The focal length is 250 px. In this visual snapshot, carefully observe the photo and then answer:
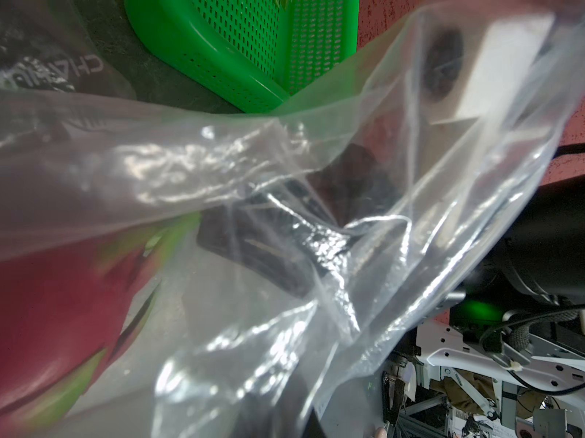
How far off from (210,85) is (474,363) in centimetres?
48.1

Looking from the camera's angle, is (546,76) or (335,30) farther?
(335,30)

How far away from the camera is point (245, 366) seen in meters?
0.095

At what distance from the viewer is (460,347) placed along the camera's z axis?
1.245 ft

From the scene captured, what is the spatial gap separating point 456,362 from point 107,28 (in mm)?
548

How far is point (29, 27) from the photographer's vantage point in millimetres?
101

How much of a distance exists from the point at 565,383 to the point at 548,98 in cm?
38.2

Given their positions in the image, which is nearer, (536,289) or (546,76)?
(546,76)

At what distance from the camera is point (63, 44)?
4.36 inches

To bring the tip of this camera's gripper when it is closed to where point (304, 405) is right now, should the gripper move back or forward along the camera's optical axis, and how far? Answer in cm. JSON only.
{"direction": "back", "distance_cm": 2.9}

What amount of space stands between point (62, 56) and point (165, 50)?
0.319 feet

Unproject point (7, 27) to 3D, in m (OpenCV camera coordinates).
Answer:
(-0.119, -0.075, 0.095)

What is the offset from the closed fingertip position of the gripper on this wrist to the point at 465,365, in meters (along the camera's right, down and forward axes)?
(0.256, 0.151, 0.280)

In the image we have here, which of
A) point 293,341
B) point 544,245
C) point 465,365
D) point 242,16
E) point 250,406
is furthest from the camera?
point 465,365

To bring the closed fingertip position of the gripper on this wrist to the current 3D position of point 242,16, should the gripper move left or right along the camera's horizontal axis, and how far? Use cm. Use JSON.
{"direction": "left", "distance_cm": 5.5}

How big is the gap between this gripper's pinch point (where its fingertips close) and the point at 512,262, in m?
0.133

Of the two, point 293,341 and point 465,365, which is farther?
point 465,365

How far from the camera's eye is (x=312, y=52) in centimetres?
33.4

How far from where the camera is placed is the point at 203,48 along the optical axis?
0.146 m

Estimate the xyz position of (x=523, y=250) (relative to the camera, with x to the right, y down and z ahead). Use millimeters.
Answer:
(118, 15, 134)

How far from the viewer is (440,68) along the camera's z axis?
0.078 metres

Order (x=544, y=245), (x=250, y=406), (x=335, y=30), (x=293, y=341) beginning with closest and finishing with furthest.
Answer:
(x=250, y=406) → (x=293, y=341) → (x=544, y=245) → (x=335, y=30)

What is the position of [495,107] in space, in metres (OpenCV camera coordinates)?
(0.059, -0.031, 0.076)

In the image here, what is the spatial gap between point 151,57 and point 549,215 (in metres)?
0.291

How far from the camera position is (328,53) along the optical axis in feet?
1.065

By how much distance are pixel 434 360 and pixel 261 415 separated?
422 millimetres

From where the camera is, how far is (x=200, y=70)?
0.684 ft
